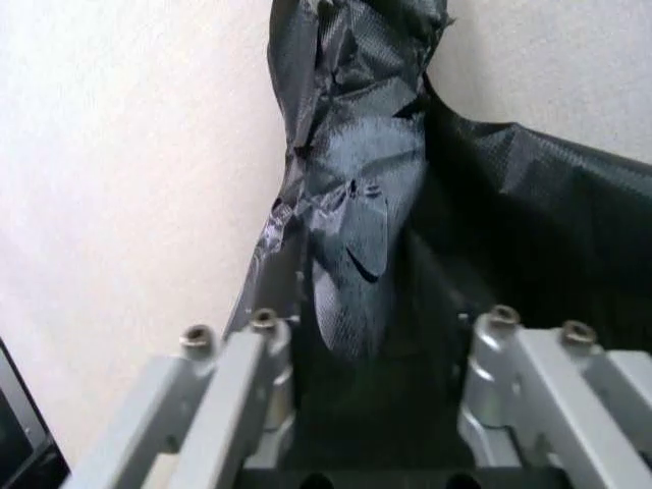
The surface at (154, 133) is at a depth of 21.3 centimetres.
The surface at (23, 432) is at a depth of 77.6 centimetres.
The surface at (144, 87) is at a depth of 20.7 centimetres.
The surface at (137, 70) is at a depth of 20.6 centimetres.
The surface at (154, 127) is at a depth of 21.2 centimetres.
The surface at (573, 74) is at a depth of 10.9 centimetres.
